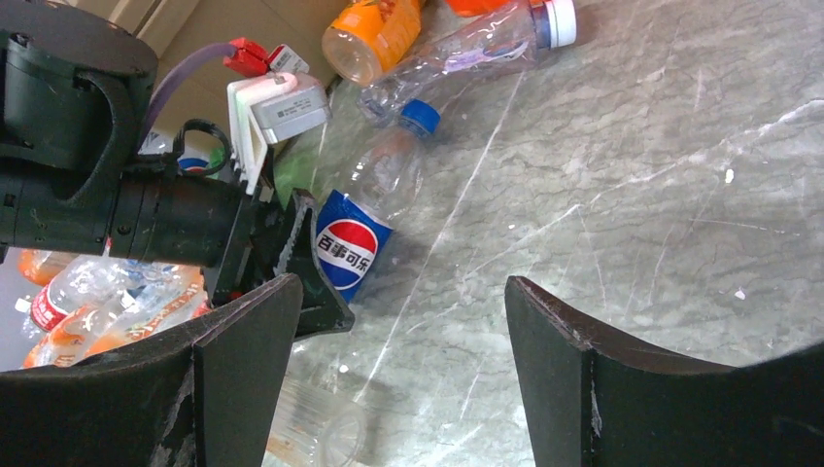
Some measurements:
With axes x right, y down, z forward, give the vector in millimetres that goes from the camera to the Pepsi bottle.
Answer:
(-37, -29, 337)
